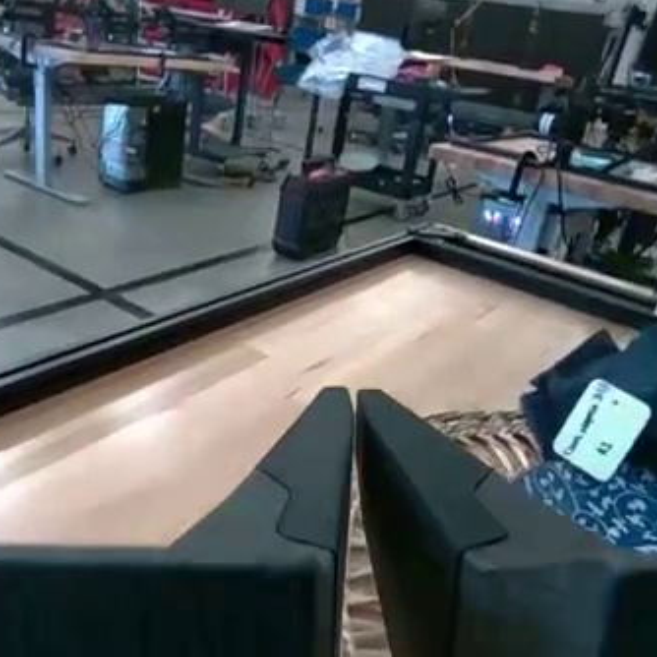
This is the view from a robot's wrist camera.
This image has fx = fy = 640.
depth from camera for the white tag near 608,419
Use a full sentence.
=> The white tag near 608,419 has a depth from the camera of 14.8 inches.
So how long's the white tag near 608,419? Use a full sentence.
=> End to end, the white tag near 608,419 spans about 2.1 inches.
